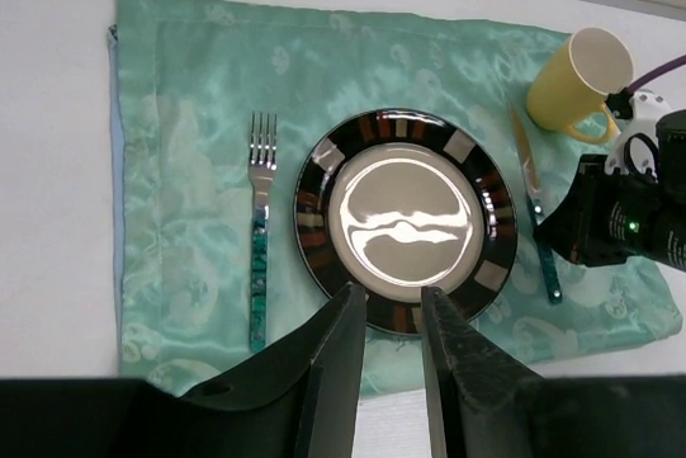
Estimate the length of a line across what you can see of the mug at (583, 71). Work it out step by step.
Actual size: about 11.2 cm
Endpoints: (568, 134), (595, 28)
Size in pixels = sqrt((595 - 568)^2 + (134 - 28)^2) = 109 px
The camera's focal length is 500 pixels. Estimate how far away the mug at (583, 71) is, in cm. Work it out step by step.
Depth = focal length * actual size / size in pixels = 500 * 11.2 / 109 = 51.4 cm
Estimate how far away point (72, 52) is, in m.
0.43
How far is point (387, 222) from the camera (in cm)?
48.1
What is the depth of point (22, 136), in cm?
40.2
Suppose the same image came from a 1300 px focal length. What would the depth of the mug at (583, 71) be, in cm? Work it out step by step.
Depth = focal length * actual size / size in pixels = 1300 * 11.2 / 109 = 133.6 cm
